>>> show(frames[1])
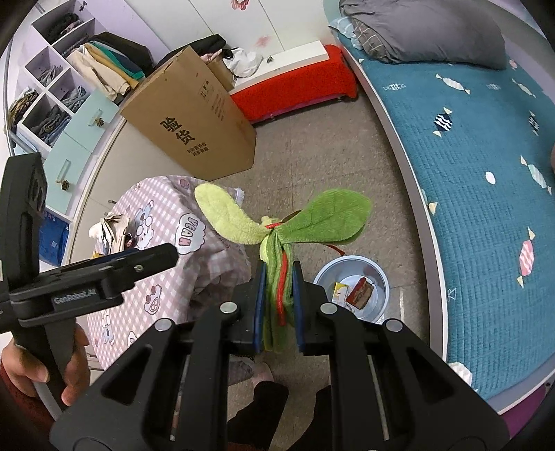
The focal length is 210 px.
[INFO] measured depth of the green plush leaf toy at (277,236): 12.5 cm
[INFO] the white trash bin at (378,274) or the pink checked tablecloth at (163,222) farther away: The white trash bin
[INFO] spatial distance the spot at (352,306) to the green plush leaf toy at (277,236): 76.0 cm
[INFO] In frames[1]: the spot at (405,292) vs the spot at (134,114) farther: The spot at (134,114)
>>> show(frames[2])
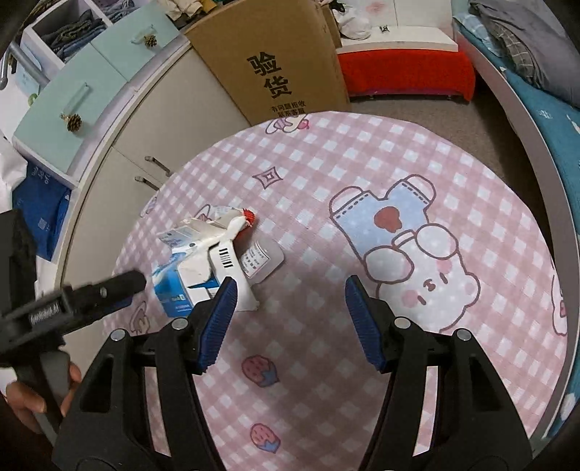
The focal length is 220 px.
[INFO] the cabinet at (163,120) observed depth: 56.3 cm
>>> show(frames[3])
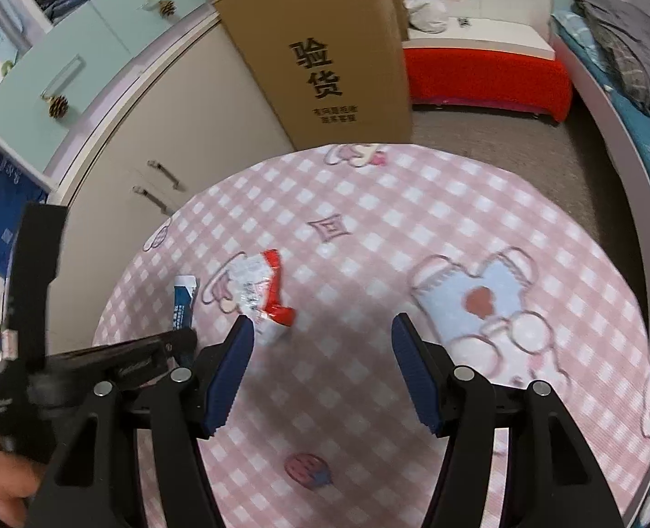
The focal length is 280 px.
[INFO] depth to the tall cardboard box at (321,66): 67.3 cm
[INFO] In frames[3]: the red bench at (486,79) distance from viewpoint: 82.1 cm
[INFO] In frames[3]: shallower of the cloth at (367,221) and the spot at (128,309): The cloth at (367,221)
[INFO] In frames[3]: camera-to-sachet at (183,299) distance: 21.5 cm
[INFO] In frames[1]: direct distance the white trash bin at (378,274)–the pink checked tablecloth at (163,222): 60.5 cm
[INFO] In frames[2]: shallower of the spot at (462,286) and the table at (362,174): The spot at (462,286)
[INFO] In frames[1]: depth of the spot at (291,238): 12.6 cm
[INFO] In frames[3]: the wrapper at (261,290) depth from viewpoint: 20.5 cm
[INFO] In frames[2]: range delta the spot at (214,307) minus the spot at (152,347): 2.5 cm
